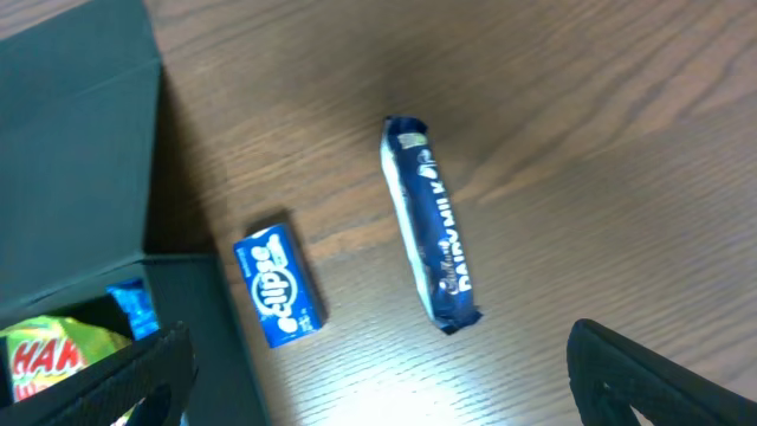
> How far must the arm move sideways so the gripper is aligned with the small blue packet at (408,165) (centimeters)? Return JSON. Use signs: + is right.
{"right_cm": 2.1}
